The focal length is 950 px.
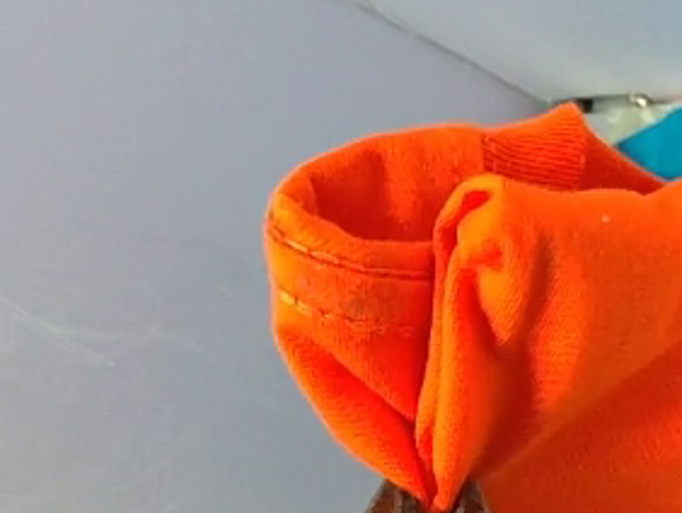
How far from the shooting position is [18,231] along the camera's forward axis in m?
0.35

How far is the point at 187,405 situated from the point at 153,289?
47mm

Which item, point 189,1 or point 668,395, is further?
point 189,1

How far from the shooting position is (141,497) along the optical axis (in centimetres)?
36.7

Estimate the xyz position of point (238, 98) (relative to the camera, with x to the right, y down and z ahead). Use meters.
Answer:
(-0.039, -0.060, 0.391)

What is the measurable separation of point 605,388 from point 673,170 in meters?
0.26

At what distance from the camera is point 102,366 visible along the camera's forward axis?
1.181ft

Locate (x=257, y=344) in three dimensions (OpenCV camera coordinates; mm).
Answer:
(-33, 37, 395)

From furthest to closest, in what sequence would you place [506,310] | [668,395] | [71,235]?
[71,235], [668,395], [506,310]

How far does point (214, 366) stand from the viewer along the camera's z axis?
0.38 m

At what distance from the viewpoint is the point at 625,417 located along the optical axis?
145 mm

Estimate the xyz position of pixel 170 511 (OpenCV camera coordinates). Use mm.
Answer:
(-66, 100, 373)

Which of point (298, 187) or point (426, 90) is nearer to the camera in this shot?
point (298, 187)

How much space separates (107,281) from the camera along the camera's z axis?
0.36 m

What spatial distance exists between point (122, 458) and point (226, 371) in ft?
0.17

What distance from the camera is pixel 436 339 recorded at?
126 millimetres

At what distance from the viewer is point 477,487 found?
0.13 meters

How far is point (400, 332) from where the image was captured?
0.421 feet

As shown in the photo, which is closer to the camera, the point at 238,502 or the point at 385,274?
the point at 385,274

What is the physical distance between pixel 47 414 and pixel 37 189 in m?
0.08

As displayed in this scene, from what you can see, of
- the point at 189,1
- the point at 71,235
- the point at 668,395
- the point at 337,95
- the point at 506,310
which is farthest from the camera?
the point at 337,95

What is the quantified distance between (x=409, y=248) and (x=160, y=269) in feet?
0.84
